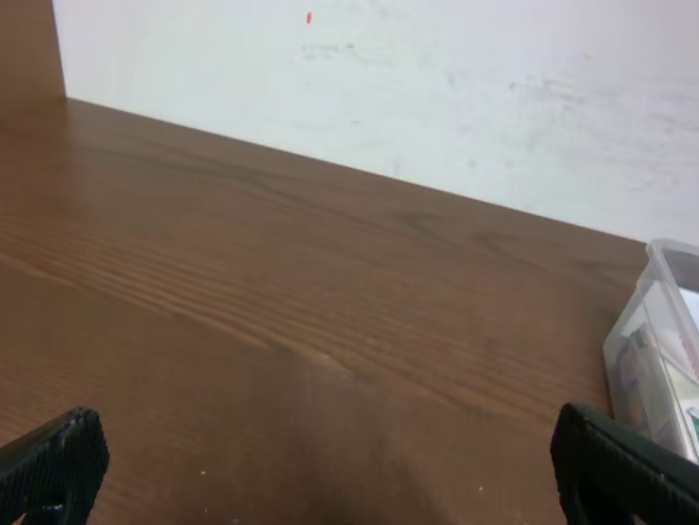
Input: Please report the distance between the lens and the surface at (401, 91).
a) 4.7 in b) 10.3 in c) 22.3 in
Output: c)
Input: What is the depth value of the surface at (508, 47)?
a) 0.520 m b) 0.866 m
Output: a)
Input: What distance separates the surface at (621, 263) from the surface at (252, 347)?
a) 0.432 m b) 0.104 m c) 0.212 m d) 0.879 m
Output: a)
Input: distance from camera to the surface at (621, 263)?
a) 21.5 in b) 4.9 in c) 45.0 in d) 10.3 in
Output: a)
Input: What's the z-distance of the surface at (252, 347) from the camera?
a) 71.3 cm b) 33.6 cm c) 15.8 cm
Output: b)
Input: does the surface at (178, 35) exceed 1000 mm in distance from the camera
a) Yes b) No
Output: b)
